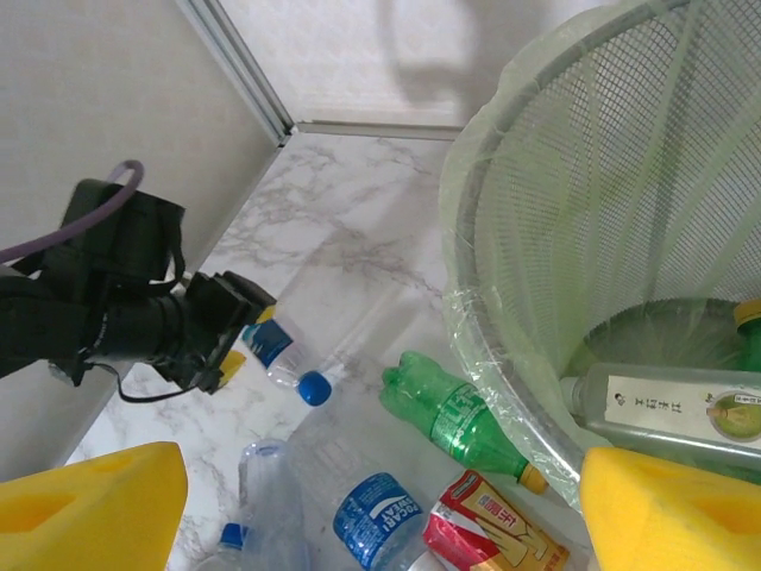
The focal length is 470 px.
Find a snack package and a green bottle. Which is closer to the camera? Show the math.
Snack package: at (494, 529), depth ≈ 32.4 cm
Green bottle: at (458, 411), depth ≈ 37.7 cm
Depths: 32.4 < 37.7
Closer: snack package
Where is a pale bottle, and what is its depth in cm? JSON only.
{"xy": [666, 411], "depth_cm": 30.6}
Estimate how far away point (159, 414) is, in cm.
56.8
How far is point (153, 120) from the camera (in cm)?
66.2
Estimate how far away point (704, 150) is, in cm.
27.6
